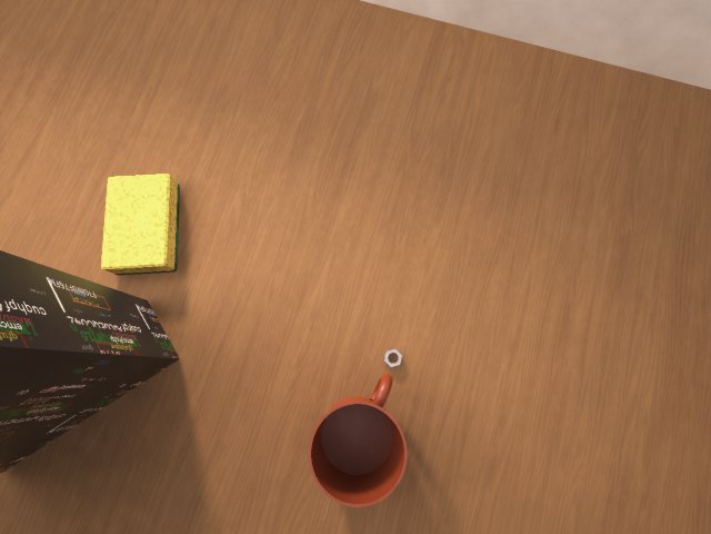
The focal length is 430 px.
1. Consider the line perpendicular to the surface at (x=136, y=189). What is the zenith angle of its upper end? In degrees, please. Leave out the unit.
0
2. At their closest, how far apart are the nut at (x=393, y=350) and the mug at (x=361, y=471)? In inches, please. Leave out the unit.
0.9
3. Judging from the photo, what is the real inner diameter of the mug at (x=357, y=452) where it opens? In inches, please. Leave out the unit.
2.8
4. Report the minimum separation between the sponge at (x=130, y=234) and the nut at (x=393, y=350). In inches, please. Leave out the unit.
9.3
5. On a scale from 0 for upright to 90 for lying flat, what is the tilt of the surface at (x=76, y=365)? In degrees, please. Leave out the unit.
0
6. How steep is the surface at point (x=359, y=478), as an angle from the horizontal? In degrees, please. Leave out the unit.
87
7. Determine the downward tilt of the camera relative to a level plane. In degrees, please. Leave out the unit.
77
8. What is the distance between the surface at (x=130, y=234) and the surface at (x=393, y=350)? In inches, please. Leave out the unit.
11.4
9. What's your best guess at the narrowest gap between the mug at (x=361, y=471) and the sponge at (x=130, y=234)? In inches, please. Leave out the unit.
8.5
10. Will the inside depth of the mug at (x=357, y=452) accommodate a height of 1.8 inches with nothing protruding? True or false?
true
